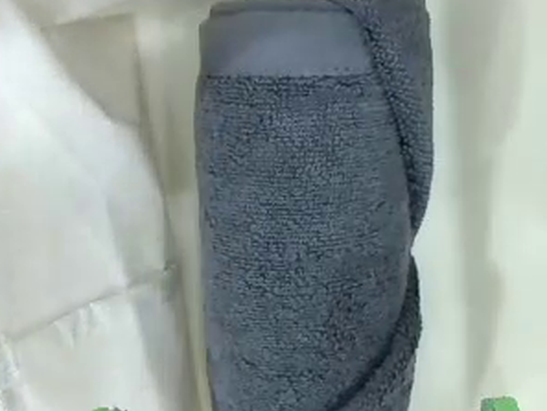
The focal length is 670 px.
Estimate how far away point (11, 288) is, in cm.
21.3
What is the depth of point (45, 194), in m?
0.227
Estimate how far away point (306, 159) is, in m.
0.218
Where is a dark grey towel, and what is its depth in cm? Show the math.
Location: (306, 249)
Endpoints: (201, 244), (413, 244)
Span in pixels = 413 - 201 = 212 px
Actual span ≈ 7.8 cm
Depth = focal length × actual span / span in pixels = 670 × 7.8 / 212 = 24.7 cm
